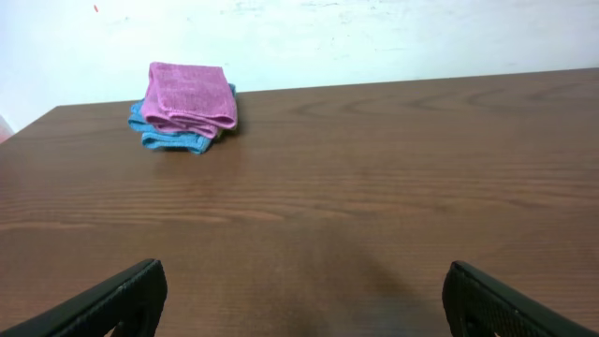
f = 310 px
quick check: the cloth at (190, 99) left or right of the tool tip
Answer in a sentence. Aligning the TCP with the cloth at (190, 99) requires a shift to the left.
how far forward must the claw go to be level with the cloth at (190, 99)
Answer in a sentence. Looking down the gripper's axis, the fingertips are behind the cloth at (190, 99) by 35 cm.
